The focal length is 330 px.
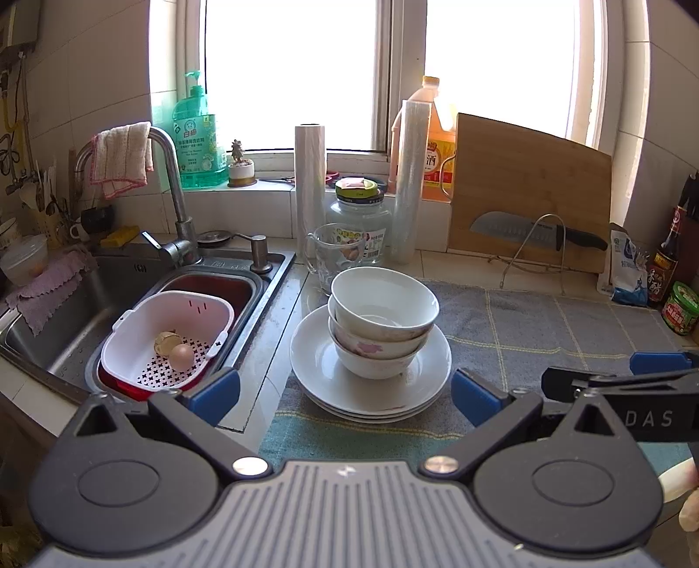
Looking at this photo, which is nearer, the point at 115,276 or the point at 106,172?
the point at 106,172

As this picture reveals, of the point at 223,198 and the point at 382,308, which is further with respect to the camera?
the point at 223,198

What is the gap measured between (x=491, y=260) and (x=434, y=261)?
0.13 m

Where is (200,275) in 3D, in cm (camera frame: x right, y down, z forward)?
(-27.5, -3.4, 57.6)

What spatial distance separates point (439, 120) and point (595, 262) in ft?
1.39

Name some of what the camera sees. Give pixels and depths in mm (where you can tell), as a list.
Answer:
- steel sink (70,323): 604 mm
- glass cup (328,253)
- white colander (130,344): 449 mm
- jar (360,214): 537 mm

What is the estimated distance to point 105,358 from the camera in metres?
0.38

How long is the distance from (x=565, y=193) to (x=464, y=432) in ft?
1.60

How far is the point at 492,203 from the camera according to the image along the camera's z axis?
525mm

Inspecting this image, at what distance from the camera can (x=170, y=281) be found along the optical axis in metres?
0.56

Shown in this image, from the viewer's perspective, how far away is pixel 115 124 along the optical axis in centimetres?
56.0

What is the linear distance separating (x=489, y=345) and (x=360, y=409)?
22.8cm

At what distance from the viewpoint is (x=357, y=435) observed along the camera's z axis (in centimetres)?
31.2

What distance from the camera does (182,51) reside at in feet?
1.83

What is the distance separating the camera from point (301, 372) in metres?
0.33

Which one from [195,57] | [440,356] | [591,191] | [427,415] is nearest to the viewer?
[427,415]

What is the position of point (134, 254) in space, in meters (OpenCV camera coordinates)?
(-0.503, -0.092, 0.656)

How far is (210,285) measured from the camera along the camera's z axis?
55.9cm
